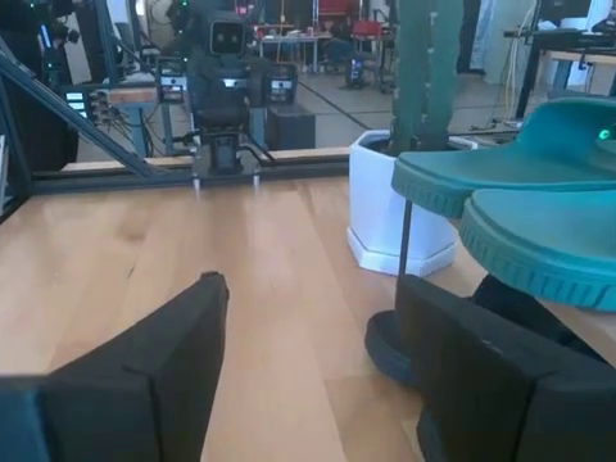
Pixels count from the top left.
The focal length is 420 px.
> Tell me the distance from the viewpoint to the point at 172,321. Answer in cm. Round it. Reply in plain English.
The distance from the camera to the point at 172,321 is 7 cm.
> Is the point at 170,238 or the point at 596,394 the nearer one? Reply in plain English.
Between the point at 170,238 and the point at 596,394, the lens is nearest to the point at 596,394.
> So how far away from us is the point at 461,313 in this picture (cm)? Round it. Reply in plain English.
The point at 461,313 sits 8 cm from the camera.
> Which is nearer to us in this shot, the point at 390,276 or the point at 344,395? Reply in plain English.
Comparing the point at 390,276 and the point at 344,395, the smaller distance from the camera belongs to the point at 344,395.
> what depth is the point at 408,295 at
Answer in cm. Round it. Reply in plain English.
The range from the camera to the point at 408,295 is 10 cm.
